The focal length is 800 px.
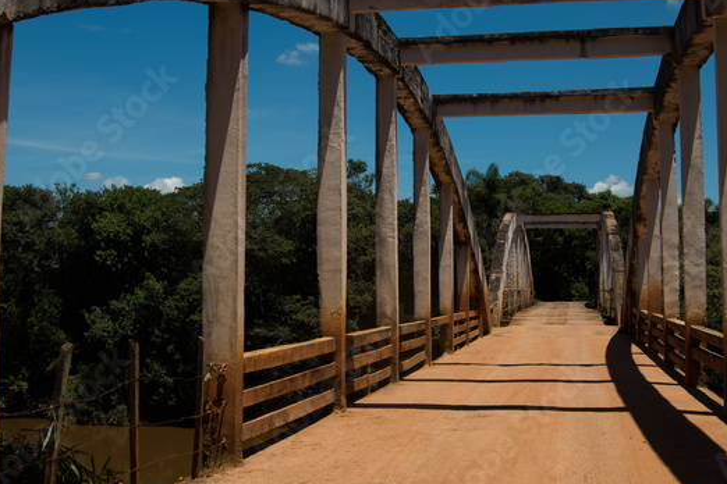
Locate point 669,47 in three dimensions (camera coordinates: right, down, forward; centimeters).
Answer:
(445, -283, 1134)

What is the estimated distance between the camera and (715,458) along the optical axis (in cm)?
594

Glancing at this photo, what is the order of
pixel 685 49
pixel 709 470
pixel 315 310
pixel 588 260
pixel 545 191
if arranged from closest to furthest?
pixel 709 470, pixel 685 49, pixel 315 310, pixel 588 260, pixel 545 191

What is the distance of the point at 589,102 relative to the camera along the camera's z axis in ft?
49.2

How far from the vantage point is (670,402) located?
863 centimetres

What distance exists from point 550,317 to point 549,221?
6572 mm

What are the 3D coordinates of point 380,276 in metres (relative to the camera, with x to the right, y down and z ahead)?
(0.25, 0.46, 11.03)

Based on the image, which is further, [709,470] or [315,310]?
[315,310]

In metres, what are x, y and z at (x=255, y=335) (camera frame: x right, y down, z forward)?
(-3.64, 3.17, 27.65)

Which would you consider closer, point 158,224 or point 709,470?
point 709,470

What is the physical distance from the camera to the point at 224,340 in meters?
6.15

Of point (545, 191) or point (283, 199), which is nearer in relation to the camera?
point (283, 199)

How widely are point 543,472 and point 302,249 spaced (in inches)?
962

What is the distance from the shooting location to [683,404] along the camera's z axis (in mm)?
8507

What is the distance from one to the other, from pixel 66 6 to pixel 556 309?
120 ft

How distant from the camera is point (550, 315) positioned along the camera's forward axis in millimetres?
32704

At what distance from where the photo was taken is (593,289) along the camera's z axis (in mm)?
46048

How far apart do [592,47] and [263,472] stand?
8475mm

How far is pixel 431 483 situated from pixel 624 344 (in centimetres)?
1219

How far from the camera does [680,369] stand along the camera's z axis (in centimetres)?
1142

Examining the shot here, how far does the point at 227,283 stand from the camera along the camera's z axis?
6256 mm

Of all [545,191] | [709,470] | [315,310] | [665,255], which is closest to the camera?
[709,470]

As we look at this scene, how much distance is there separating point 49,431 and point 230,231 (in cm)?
220
